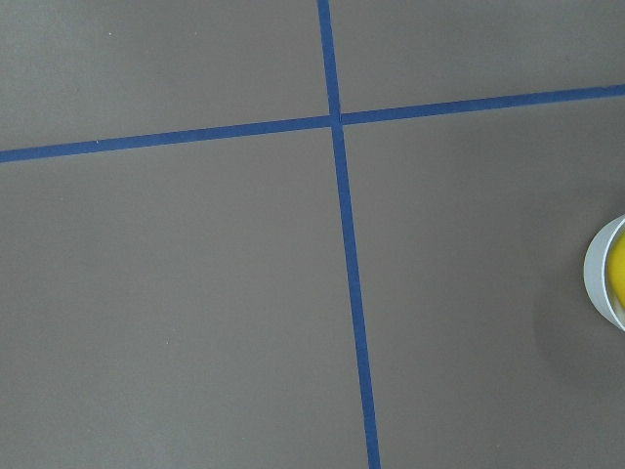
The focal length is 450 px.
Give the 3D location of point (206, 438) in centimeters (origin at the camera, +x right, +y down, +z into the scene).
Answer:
(-9.1, 17.4, 39.0)

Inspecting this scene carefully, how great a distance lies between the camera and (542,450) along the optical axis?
38.9cm

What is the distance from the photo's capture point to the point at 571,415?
1.277 feet

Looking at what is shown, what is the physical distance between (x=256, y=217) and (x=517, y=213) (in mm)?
225

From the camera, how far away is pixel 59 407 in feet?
1.28

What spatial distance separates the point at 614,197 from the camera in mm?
390

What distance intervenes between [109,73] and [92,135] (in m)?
0.06

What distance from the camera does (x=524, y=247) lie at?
1.280 ft

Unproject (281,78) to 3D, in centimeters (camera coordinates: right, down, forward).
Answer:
(-2.7, -13.7, 39.3)

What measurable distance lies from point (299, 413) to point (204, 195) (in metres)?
0.20

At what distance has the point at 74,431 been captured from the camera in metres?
0.39

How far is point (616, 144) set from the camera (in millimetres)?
390

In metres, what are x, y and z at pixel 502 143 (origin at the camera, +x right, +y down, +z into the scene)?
(0.164, -0.081, 0.391)

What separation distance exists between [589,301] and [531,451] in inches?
5.47

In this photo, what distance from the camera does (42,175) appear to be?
39.3 cm

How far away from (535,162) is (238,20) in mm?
285

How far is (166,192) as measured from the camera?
1.287 feet

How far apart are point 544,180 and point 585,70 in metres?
0.10
